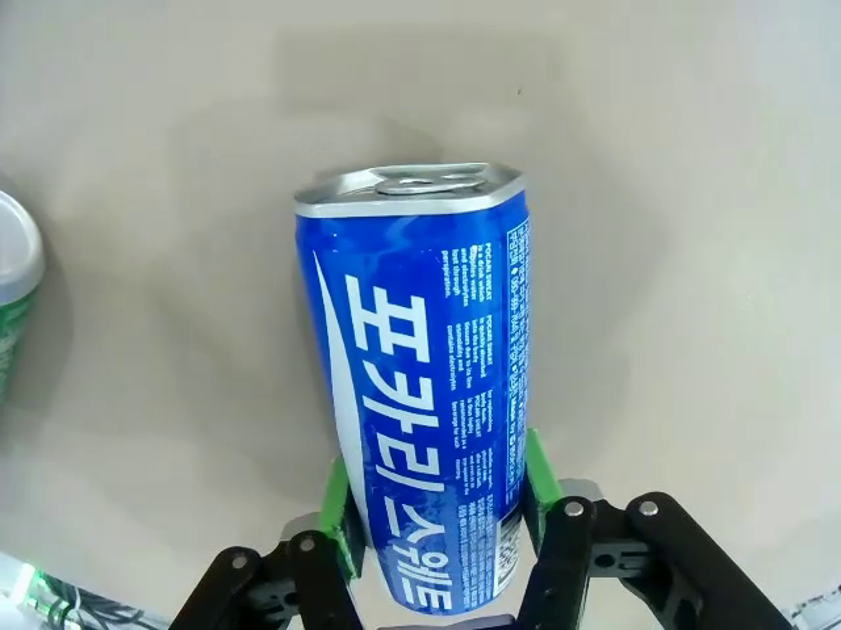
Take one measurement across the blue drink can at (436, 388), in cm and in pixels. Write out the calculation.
Physical size ≈ 4.3 cm
Endpoints: (332, 392), (526, 386)
Size in pixels = √((526 - 332)² + (392 - 386)²) = 194 px
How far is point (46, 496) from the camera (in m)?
0.166
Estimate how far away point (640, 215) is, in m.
0.139
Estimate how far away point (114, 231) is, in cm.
12.3
